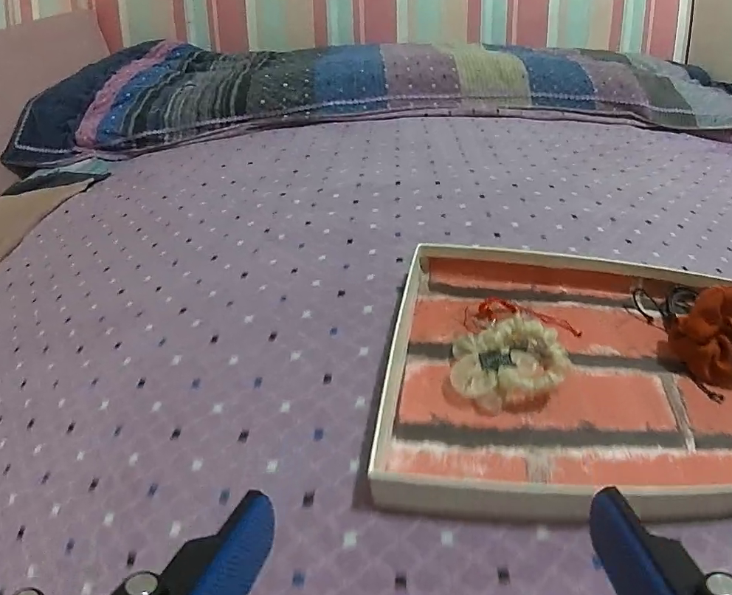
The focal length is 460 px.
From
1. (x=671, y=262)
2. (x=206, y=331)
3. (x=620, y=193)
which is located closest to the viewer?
(x=206, y=331)

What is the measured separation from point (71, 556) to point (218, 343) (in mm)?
210

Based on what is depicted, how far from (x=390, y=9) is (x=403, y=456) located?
1580 mm

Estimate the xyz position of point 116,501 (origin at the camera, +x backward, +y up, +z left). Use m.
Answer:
(-0.245, -0.124, 0.170)

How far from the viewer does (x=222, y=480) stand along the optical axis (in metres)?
0.26

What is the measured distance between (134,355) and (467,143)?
64.3 centimetres

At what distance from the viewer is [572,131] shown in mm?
849

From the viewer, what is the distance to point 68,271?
0.53 metres

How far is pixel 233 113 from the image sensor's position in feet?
3.23

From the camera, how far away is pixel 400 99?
95.2cm

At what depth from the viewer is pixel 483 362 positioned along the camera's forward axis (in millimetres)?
295

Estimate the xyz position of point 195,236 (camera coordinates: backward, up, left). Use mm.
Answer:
(-552, 82, 219)

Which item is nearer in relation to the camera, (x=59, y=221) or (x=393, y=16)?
(x=59, y=221)

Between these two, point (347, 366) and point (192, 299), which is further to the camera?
point (192, 299)

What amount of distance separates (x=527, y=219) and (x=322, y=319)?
278 mm

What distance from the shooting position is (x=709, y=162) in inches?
29.12

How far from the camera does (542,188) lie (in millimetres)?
582

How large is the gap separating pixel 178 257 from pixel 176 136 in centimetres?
64.1

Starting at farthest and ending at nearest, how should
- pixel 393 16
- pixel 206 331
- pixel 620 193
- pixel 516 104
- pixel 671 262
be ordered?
pixel 393 16, pixel 516 104, pixel 620 193, pixel 671 262, pixel 206 331

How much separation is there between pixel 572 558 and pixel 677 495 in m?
0.07

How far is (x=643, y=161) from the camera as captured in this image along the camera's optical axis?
705mm

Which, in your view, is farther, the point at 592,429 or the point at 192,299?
the point at 192,299

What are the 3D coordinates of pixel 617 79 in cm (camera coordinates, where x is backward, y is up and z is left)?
(-93.5, 58.6, -60.6)
